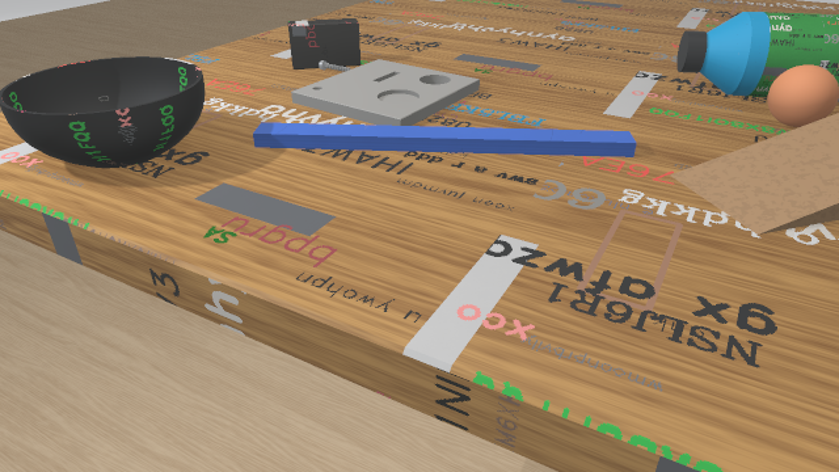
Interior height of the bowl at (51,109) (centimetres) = 4
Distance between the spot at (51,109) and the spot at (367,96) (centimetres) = 20
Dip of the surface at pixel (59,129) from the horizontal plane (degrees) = 85
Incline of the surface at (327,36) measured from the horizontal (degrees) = 90
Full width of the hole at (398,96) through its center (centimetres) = 3
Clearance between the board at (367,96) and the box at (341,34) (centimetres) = 2
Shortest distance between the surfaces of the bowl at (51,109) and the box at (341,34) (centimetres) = 13
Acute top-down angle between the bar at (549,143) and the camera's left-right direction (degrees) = 3
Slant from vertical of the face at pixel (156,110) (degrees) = 3
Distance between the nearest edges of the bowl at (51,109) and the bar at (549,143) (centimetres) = 3
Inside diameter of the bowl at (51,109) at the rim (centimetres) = 10
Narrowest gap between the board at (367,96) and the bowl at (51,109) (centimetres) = 7
